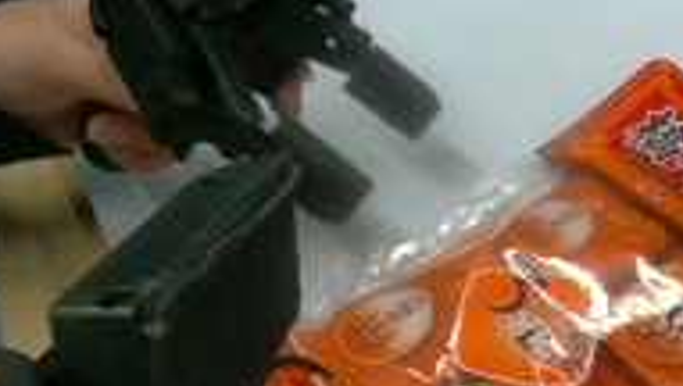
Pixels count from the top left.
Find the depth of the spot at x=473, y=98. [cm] 43.5 centimeters
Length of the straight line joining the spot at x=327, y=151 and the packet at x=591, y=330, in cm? 11.4 centimeters
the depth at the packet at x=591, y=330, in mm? 269 millimeters
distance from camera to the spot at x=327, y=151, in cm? 28.1 centimeters
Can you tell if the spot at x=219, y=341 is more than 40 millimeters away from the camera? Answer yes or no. yes
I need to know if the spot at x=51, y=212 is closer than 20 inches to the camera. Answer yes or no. yes
